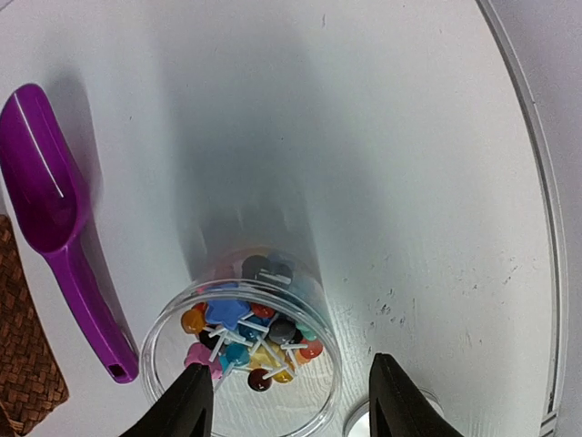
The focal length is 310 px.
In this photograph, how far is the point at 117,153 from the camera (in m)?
0.203

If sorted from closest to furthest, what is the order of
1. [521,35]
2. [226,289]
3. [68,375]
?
[226,289]
[521,35]
[68,375]

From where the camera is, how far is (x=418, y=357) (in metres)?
0.204

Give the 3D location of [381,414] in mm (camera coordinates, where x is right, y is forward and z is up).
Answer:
(27, 72, -54)

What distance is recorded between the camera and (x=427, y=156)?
7.67 inches

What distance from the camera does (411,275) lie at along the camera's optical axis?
0.658 feet

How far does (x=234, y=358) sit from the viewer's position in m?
0.168

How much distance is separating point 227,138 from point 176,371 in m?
0.177

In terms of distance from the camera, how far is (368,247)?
0.201m

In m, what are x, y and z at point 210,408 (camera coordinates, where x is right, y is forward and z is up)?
(-0.022, 0.081, -0.057)

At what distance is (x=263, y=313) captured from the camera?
16.1 centimetres

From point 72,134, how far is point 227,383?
0.753ft

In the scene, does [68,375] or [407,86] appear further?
[68,375]

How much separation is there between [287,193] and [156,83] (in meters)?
0.125

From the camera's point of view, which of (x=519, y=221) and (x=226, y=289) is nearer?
(x=226, y=289)

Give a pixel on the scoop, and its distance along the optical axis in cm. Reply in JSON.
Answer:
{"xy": [55, 228], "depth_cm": 17.9}

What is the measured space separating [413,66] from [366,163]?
8.1cm

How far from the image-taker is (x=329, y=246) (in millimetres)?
202
